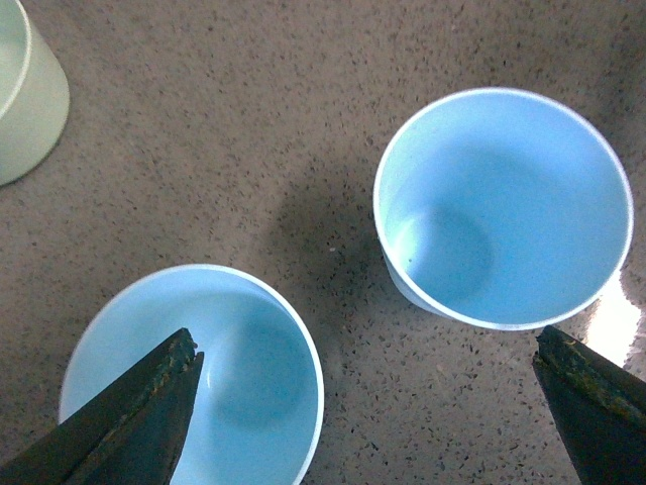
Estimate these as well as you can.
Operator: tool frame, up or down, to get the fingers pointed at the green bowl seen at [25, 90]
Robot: up
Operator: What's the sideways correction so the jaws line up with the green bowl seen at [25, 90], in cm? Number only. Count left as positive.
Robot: 15.6
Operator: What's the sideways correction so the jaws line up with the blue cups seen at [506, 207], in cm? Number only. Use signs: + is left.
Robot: -7.2
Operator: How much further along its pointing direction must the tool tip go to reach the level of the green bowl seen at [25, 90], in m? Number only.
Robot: 0.133
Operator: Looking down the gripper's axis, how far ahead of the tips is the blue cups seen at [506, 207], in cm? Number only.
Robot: 8.4
